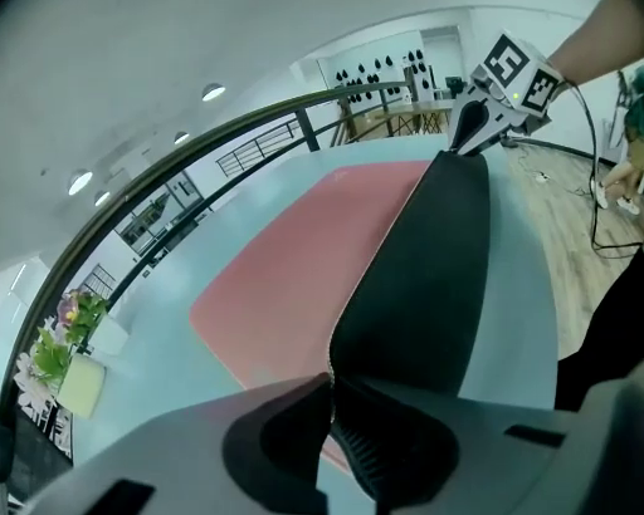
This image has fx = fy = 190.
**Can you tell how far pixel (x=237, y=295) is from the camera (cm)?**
21.8 cm

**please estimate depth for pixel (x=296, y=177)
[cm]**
52.7 cm

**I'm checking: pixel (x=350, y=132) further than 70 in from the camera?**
yes

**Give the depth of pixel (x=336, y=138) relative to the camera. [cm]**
335.5 cm

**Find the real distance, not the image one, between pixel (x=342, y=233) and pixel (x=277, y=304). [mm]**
116 mm

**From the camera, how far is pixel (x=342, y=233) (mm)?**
234 mm

